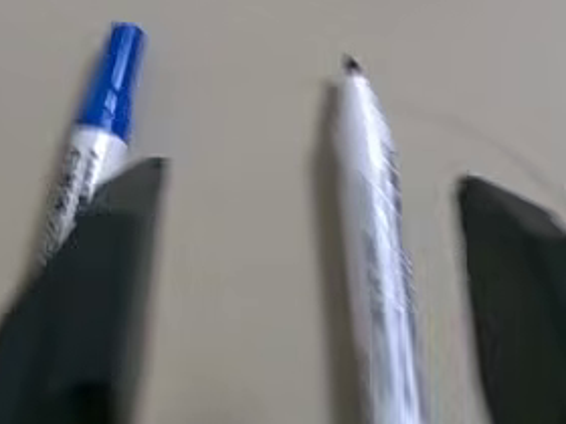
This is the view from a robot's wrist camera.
86 millimetres: is the spot at column 290, row 297 farther than that from the camera? Format: JSON
Answer: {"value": true}
Taking depth into account, what's the distance between the spot at column 235, row 23 and the spot at column 219, row 324 (mm)? Format: JSON
Answer: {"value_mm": 87}
Is the camera more than 100 millimetres away from the spot at column 235, row 23? Format: JSON
Answer: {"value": true}
